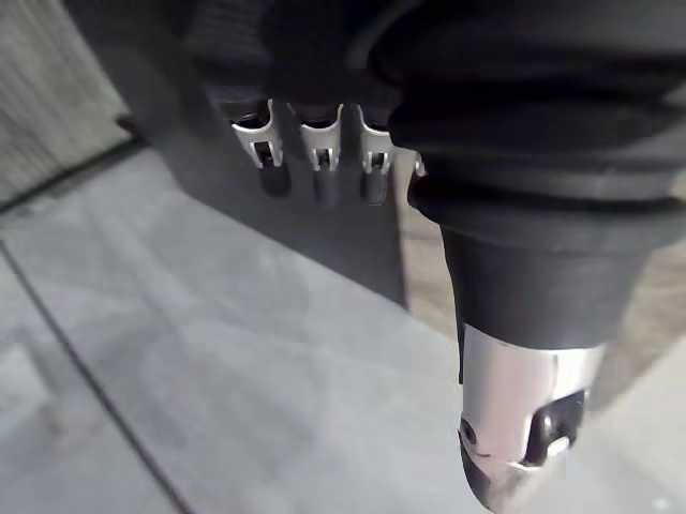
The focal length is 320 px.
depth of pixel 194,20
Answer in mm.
69mm
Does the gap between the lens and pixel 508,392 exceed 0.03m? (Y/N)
Y
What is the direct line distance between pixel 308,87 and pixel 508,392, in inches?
3.6in
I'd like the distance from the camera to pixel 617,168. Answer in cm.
4.6cm
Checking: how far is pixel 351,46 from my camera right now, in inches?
2.6in
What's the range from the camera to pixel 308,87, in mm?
89mm
